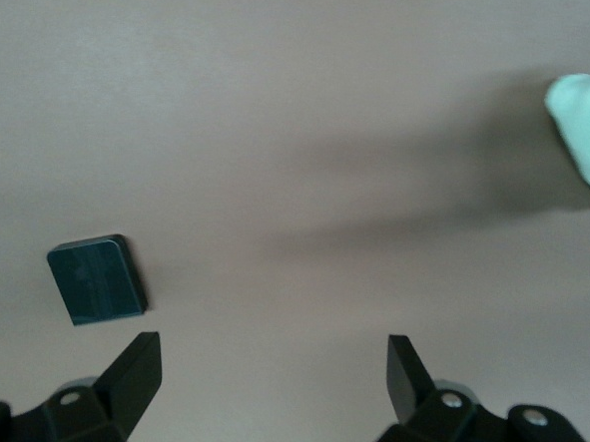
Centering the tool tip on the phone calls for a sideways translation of nineteen centimetres left.
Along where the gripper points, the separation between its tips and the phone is twenty centimetres.
